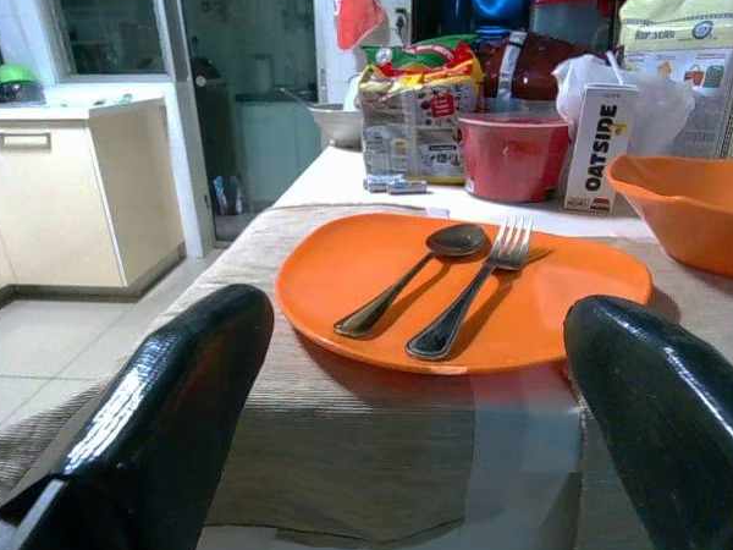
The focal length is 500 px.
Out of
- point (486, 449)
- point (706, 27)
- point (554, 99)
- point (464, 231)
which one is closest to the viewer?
point (486, 449)

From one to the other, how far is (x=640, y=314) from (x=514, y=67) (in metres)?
0.54

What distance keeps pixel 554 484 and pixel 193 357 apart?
0.21 meters

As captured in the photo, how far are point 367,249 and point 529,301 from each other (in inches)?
4.78

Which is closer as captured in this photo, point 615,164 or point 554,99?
point 615,164

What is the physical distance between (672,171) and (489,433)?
0.31 meters

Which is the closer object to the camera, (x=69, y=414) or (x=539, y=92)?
(x=69, y=414)

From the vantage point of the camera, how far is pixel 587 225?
424 mm

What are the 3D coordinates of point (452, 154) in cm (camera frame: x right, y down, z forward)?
(9.7, -13.5, 55.6)

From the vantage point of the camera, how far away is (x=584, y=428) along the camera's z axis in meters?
0.21

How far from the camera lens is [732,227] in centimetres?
27.8

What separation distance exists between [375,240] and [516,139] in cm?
19.0

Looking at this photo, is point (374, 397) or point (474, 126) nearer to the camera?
point (374, 397)

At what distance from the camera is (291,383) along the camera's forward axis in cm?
22.9

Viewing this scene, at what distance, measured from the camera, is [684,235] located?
0.31 meters

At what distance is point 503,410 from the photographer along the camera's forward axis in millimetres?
210

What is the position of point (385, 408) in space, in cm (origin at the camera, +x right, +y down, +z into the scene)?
(0.8, 5.7, 21.3)

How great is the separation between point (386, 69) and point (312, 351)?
1.449 feet

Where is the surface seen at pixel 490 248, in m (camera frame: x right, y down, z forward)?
(0.089, -0.019, 0.355)

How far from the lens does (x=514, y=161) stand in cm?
47.3

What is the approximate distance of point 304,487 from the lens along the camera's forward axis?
0.767 feet

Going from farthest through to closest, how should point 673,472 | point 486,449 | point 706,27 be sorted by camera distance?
1. point 706,27
2. point 486,449
3. point 673,472

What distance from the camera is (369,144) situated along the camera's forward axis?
0.59 m
